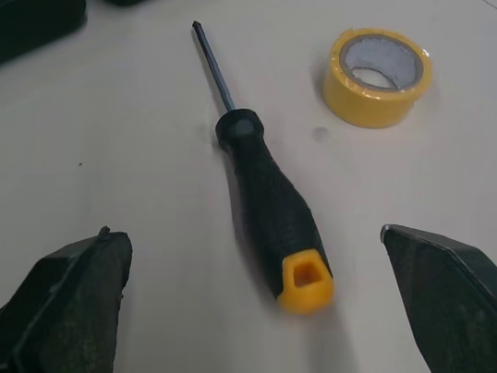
> Set the gripper width for the yellow tape roll: how wide is it? Report lengths in centimeters. Answer in a sentence.
It's about 4.4 centimetres across.
> Judging from the image, how far is the screwdriver near (278,223) from the yellow tape roll near (367,105)? Report lengths in centimeters. Tell me briefly.
Roughly 7.7 centimetres in a straight line.
> distance camera the screwdriver
Report lengths in centimeters. Answer in a sentence.
It's about 12.2 centimetres away.
